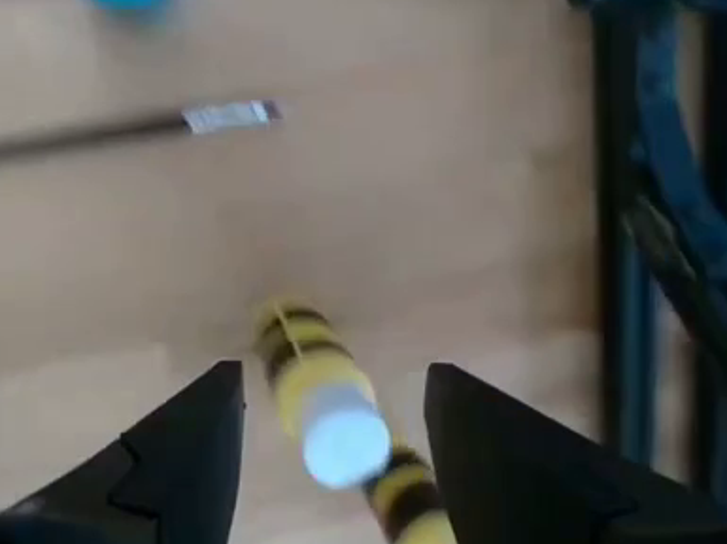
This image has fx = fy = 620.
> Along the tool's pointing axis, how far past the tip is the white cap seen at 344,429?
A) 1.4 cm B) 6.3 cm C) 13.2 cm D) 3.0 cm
B
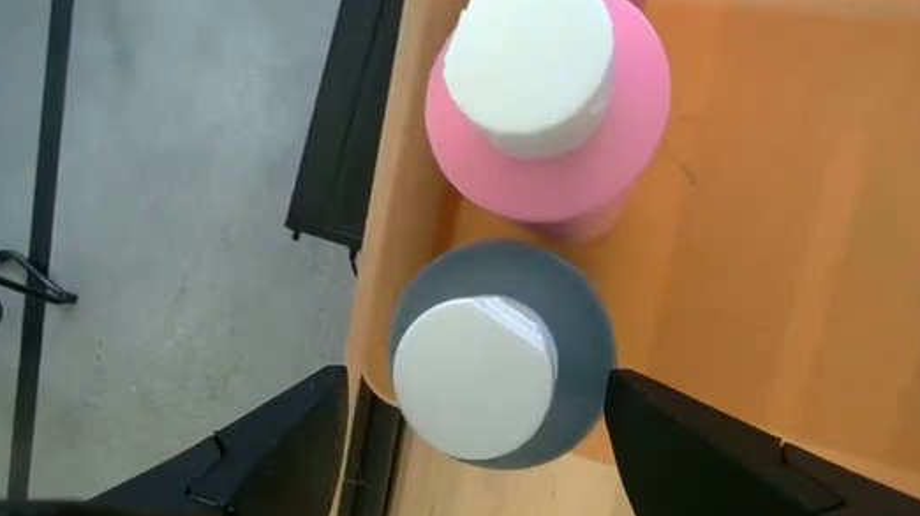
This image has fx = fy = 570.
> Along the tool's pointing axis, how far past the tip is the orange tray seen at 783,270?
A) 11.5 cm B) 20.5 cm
A
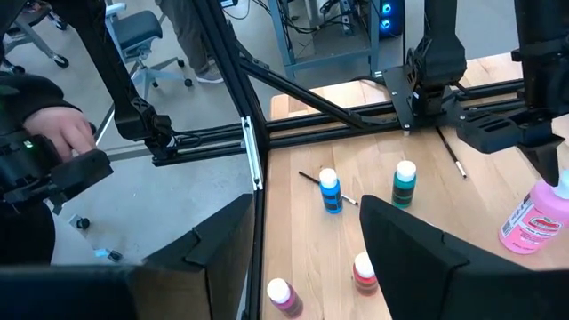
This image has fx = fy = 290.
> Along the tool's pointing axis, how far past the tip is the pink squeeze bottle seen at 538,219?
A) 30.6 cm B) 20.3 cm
B
